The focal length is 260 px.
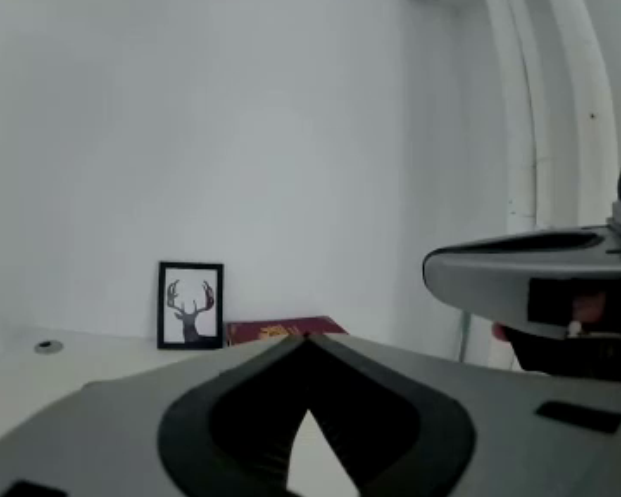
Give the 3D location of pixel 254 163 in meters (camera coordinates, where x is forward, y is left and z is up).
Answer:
(0.588, 0.135, 0.203)

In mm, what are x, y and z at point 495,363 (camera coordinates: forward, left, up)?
(594, -476, -314)

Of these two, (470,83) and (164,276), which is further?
(470,83)

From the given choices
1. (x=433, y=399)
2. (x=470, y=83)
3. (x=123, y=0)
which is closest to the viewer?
(x=433, y=399)

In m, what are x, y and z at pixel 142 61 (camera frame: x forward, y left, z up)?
(0.448, 0.408, 0.434)

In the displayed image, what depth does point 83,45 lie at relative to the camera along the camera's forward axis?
383 mm

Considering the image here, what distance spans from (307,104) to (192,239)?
449 mm

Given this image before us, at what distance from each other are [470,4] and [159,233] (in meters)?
1.440

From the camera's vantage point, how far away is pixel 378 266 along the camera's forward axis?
752mm

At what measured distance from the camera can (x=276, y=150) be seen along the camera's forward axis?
60.1cm

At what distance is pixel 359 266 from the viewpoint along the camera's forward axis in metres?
0.728

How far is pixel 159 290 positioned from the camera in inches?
21.23

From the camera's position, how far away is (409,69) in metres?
0.706

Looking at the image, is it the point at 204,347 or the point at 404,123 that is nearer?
the point at 204,347

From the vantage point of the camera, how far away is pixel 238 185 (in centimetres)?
58.4

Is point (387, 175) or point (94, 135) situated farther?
point (387, 175)

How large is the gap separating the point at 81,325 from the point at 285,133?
2.267 ft

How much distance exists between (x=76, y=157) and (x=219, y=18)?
507 millimetres

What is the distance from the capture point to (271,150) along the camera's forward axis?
23.52 inches

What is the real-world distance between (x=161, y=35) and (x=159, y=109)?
20.8 cm

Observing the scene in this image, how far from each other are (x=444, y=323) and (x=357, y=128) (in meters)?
0.731

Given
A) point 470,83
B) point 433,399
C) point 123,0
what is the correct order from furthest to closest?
point 470,83, point 123,0, point 433,399

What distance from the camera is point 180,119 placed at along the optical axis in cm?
51.0
